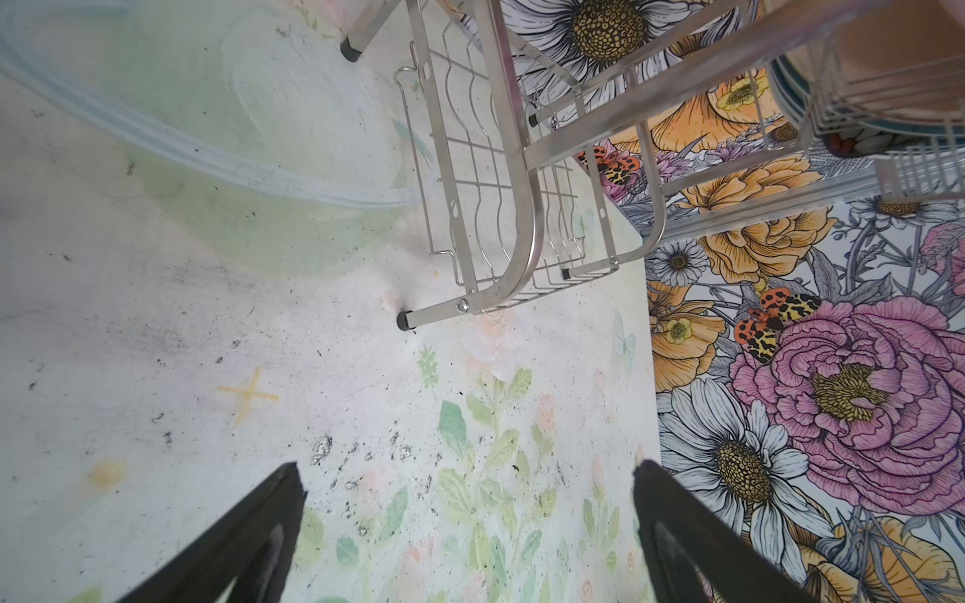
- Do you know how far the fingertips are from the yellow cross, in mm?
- 174 mm.
